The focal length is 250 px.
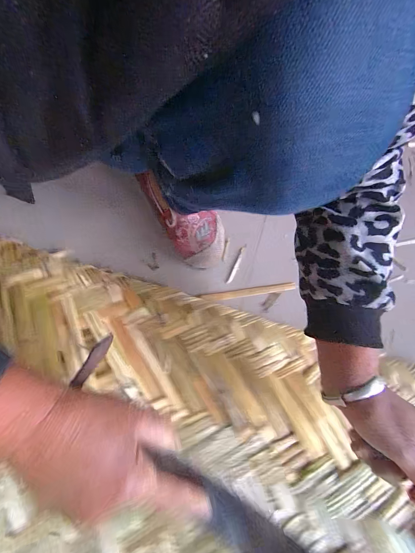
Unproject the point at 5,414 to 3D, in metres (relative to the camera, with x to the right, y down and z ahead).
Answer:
(-0.117, 0.080, 0.150)

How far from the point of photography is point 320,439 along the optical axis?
35.8cm

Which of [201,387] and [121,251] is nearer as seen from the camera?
[201,387]

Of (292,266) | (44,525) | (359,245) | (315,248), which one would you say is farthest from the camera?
(292,266)

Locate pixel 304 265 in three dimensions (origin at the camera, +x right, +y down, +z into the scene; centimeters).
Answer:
(10.7, -1.2, 27.9)

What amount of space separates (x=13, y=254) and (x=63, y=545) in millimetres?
400

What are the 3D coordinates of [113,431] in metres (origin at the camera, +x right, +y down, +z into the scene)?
(-0.065, 0.108, 0.180)

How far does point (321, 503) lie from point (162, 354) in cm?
28.8

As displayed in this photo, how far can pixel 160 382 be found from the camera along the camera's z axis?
14.16 inches

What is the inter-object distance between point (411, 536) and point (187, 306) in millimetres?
422

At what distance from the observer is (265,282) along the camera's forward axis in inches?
17.74

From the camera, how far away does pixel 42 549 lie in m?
0.31

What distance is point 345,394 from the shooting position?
252 millimetres

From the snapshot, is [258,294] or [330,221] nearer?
[330,221]

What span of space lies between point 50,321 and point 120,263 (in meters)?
0.17

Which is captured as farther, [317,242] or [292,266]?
[292,266]

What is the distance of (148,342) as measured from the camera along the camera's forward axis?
0.37 meters

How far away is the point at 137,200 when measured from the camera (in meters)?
0.49

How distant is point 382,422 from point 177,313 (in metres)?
0.27

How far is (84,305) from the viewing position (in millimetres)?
376

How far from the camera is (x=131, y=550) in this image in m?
0.31

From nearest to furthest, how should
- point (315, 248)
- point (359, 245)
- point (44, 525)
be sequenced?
point (359, 245) < point (315, 248) < point (44, 525)

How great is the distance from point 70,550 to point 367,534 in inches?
14.61
